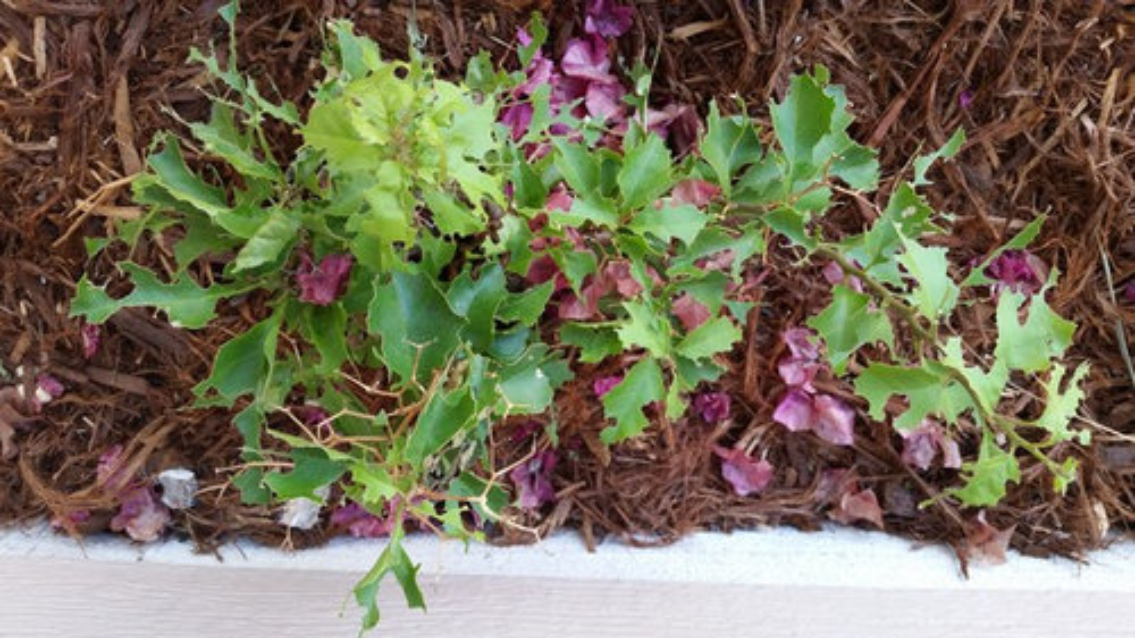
Query: Judging true size rather than image size, which is larger, the wood chip near (125, 128) or the spiny green leaf near (153, 296)?
Result: The spiny green leaf
Query: What's the distance between the spiny green leaf near (153, 296) and the wood chip near (125, 128)? No need to be exact. Write numbers in words.
Result: One hundred seventy millimetres
Query: Could you tell me the width of the wood chip near (125, 128)? No need to be exact. Write numbers in words.
Result: Ten millimetres
Query: Order the spiny green leaf near (153, 296) and the wood chip near (125, 128) by distance to the camera: which is closest?
Result: The spiny green leaf
